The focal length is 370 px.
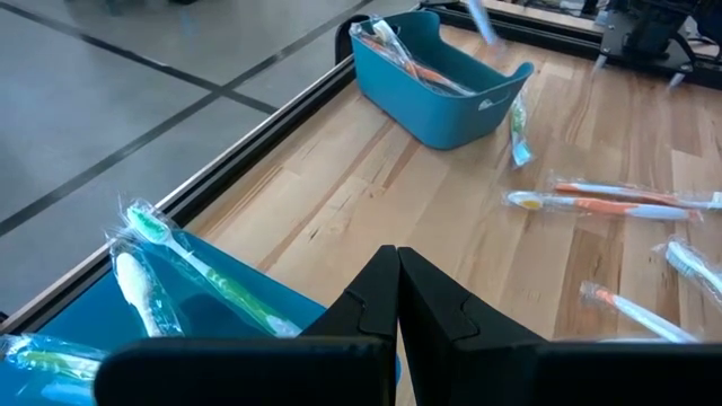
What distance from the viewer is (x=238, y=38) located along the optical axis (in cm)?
257.9

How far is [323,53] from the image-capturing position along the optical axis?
8.047 ft

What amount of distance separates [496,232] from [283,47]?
2.523 m

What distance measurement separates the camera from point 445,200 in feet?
1.215

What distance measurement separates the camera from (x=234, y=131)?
1831mm

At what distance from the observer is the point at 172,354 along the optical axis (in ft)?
0.112

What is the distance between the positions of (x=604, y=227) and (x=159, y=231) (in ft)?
1.261

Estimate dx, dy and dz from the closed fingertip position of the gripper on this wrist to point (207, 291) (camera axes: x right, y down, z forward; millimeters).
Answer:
(-116, 39, 138)

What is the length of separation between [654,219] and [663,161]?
110mm

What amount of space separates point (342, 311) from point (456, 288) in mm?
26

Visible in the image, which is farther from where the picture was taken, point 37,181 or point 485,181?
point 37,181

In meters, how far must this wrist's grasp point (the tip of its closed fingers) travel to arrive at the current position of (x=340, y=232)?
0.230

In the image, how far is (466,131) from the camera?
1.331ft

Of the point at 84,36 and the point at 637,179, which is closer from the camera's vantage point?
the point at 637,179

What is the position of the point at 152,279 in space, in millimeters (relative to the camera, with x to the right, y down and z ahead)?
(-122, 42, 210)

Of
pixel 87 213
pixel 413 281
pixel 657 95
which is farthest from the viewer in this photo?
pixel 87 213

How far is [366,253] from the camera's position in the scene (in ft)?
1.061

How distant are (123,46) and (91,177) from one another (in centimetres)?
135.2

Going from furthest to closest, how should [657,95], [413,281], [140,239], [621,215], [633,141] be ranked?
[657,95] → [633,141] → [621,215] → [140,239] → [413,281]

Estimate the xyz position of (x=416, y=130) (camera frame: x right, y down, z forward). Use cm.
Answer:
(6.2, -8.8, 42.3)

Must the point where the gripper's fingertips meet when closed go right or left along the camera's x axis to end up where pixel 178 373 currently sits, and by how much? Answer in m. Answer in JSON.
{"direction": "left", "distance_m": 0.028}

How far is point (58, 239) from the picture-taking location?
133.8cm

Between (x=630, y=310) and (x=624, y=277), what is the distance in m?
0.048

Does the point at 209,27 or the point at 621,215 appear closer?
the point at 621,215

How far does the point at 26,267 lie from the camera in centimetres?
125.4

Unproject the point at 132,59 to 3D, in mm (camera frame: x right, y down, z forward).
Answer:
(-1484, -944, 2325)

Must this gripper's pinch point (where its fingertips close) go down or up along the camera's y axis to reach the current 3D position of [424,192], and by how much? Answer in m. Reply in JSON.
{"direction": "up", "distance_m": 0.033}
